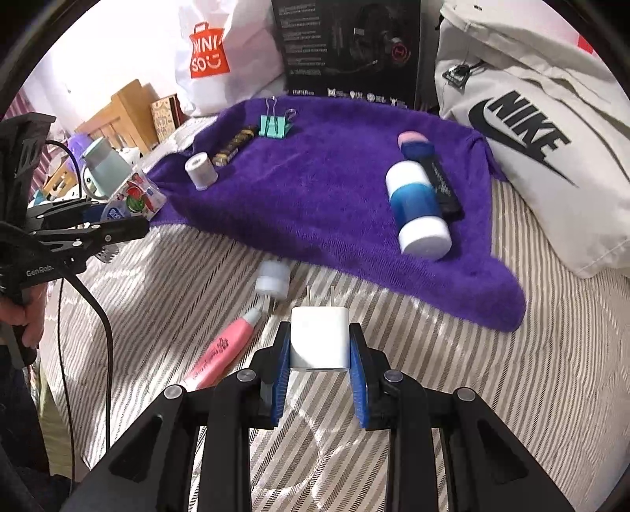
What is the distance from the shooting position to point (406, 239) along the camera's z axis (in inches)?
5.94

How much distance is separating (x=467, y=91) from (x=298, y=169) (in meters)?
0.23

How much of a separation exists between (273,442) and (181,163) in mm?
296

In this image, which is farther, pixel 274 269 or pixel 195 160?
pixel 195 160

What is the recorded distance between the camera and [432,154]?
21.5cm

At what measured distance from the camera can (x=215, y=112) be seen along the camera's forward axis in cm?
35.5

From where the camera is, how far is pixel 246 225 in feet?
0.56

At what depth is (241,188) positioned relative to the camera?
9.07 inches

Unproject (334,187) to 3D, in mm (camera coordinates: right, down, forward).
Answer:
(13, -74, 215)

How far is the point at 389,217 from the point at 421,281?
0.07 meters

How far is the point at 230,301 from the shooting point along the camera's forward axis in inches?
6.94

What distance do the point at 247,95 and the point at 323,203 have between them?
288mm

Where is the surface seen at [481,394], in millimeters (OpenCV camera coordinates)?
(109, 86, 120)

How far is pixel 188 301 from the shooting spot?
0.18m

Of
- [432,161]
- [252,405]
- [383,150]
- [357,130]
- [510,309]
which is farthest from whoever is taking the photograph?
[357,130]

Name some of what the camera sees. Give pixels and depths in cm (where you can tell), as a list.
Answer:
- pale cup [106, 162]
- pink pen [225, 351]: 14.6 cm
- white cap [272, 281]: 15.7 cm
- white plug charger [320, 339]: 10.3 cm

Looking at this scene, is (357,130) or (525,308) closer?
(525,308)

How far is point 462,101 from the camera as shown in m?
0.20
